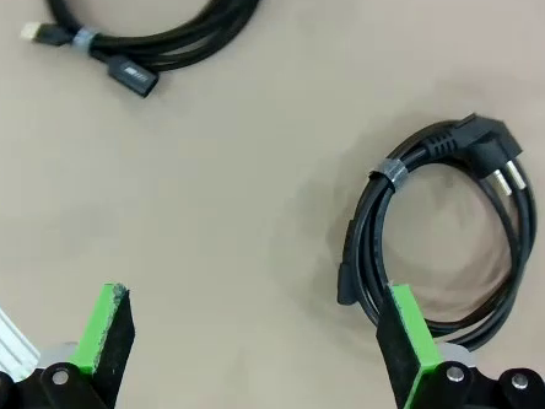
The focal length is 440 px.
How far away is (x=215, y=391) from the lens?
318mm

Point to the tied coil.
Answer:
(177, 42)

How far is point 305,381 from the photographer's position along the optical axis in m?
0.317

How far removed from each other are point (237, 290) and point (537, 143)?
0.244 metres

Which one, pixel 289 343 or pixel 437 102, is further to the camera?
pixel 289 343

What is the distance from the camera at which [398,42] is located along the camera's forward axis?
0.277 metres

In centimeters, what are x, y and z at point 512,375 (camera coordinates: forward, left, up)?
(9.8, -6.2, -4.4)

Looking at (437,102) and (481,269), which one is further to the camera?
(481,269)

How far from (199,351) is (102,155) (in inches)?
6.16

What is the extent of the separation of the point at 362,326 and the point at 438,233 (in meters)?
0.085

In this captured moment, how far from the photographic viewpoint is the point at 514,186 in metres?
0.287

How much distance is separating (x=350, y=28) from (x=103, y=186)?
0.646 feet

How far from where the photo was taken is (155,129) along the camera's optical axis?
283 millimetres

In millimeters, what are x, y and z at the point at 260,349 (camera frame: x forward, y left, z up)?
(312, 7, -105)

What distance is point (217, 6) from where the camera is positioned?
0.261m

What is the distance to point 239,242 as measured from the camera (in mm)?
297

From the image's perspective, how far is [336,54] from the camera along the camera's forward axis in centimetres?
27.7
